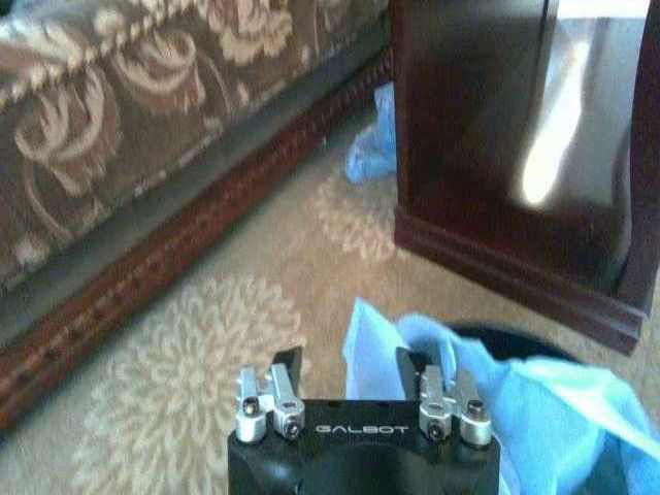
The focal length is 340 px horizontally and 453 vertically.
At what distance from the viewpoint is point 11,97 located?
0.445m

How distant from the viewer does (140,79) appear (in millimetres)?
543

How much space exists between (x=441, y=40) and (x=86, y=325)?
0.789 m

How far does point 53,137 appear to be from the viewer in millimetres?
474

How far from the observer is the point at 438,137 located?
2.455 feet

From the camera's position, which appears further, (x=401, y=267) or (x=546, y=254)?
(x=401, y=267)

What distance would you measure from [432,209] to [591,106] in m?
0.454

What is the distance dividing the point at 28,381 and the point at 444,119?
0.875m

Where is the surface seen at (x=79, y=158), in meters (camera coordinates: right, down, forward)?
(-0.381, -0.105, 0.498)

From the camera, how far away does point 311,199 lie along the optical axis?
96.5 cm

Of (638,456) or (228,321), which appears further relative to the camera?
(228,321)

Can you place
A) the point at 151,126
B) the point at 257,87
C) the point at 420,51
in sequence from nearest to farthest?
the point at 151,126, the point at 420,51, the point at 257,87

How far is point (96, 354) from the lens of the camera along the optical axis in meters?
0.734

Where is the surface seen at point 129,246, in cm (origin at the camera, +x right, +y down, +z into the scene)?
(-40.8, -0.7, 66.2)

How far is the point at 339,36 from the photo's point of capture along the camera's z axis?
85.7 cm

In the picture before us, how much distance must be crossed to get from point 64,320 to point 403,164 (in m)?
0.675

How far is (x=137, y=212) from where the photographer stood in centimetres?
65.0

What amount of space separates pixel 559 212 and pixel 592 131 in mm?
214

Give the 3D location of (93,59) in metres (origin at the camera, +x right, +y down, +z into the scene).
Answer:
(-0.362, -0.216, 0.499)

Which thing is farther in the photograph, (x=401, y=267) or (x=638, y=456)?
(x=401, y=267)

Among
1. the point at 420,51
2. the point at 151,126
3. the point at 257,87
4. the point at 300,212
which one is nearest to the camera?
the point at 151,126

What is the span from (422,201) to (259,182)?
0.404 metres

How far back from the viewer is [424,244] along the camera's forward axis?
2.407 ft
